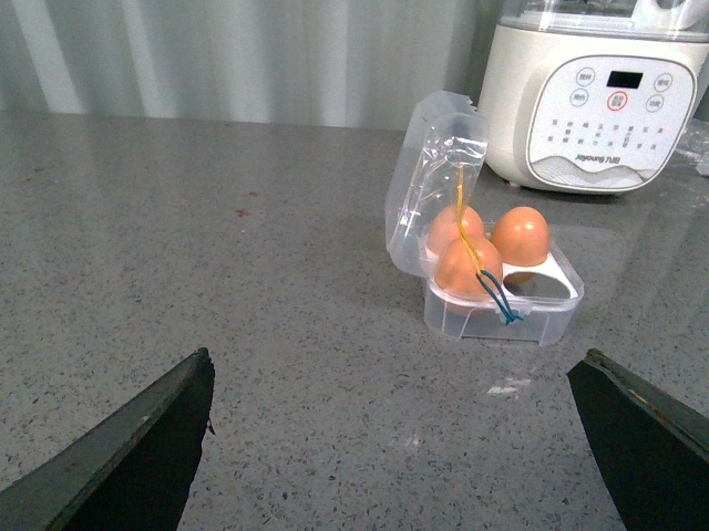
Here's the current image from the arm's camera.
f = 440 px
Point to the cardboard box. Not visible.
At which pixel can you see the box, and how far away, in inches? (500,318), 10.5in
